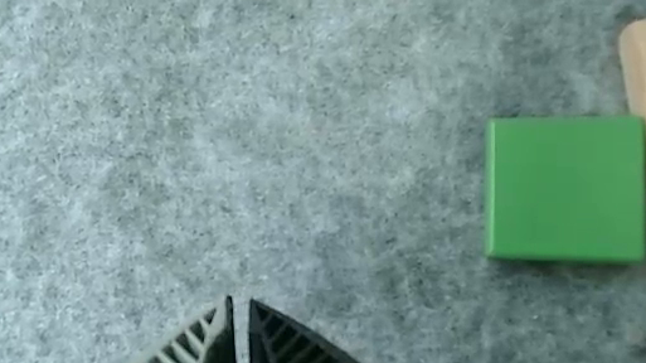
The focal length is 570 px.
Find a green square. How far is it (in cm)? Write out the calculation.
Location: (567, 187)
Opposite edges: (567, 117), (567, 260)
Size in the image = 260 - 117 = 143 px
Physical size ≈ 3.3 cm
Depth = focal length × physical size / size in the image = 570 × 3.3 / 143 = 13.2 cm
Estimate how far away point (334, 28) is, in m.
0.15
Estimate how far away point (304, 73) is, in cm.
15.3
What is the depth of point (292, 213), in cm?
15.0
